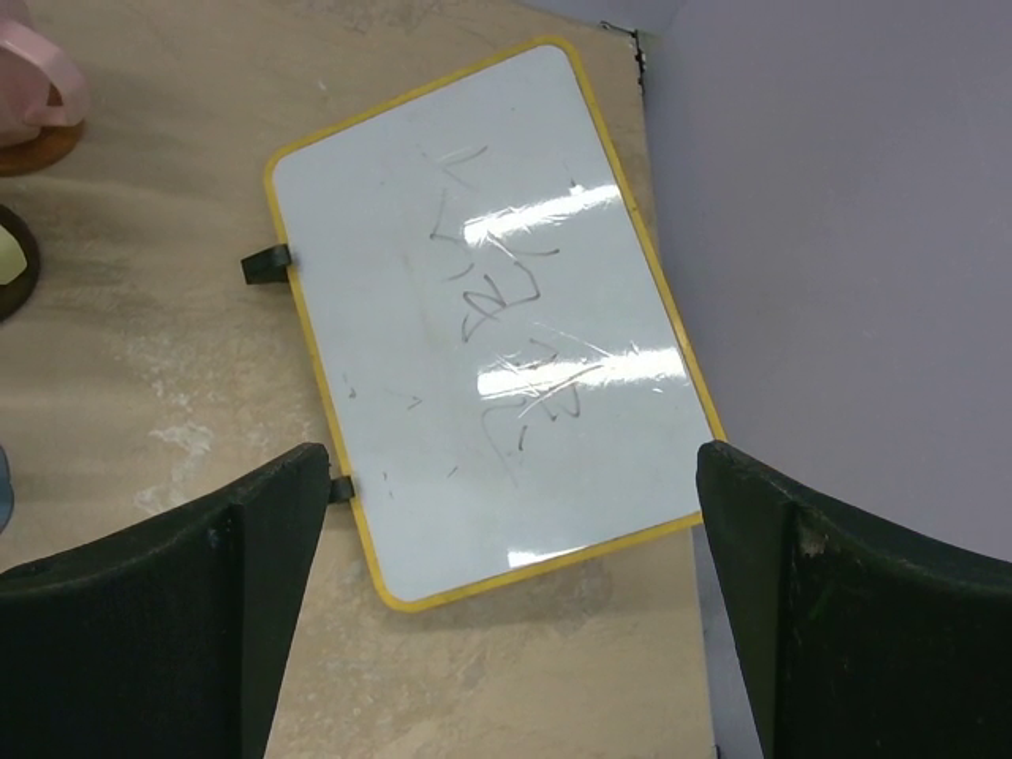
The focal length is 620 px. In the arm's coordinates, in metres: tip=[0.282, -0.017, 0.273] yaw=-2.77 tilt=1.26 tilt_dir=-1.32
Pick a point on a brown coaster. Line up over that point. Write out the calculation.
Brown coaster: at (16, 299)
Going straight down, the gripper lands at: (373, 545)
Gap right in the image ~ -0.206 m
Gap up in the image ~ 0.130 m
Image right, in the arm's axes = (cos(yaw), sin(yaw)) = (cos(-2.77), sin(-2.77)) = (-0.932, -0.363)
Image up, in the arm's axes = (-sin(yaw), cos(yaw)) = (0.363, -0.932)
Move = gap right * image right + gap up * image up = -0.206 * (-0.932, -0.363) + 0.130 * (0.363, -0.932) = (0.239, -0.046) m
Goal = tip + move = (0.282, -0.017) + (0.239, -0.046) = (0.521, -0.063) m
Distance to move = sqrt(0.239**2 + (-0.046)**2) = 0.243 m
Already lined up (within 0.02 m)? 0.243 >= 0.02, so no
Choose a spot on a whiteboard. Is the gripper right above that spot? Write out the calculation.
Whiteboard: at (522, 427)
Going straight down, the gripper lands at: (373, 545)
Gap right in the image ~ 0.070 m
Gap up in the image ~ 0.062 m
Image right, in the arm's axes = (cos(yaw), sin(yaw)) = (cos(-2.77), sin(-2.77)) = (-0.932, -0.363)
Image up, in the arm's axes = (-sin(yaw), cos(yaw)) = (0.363, -0.932)
Move = gap right * image right + gap up * image up = 0.070 * (-0.932, -0.363) + 0.062 * (0.363, -0.932) = (-0.043, -0.083) m
Goal = tip + move = (0.282, -0.017) + (-0.043, -0.083) = (0.239, -0.100) m
Distance to move = sqrt((-0.043)**2 + (-0.083)**2) = 0.093 m
Lined up (within 0.02 m)? 0.093 >= 0.02, so no
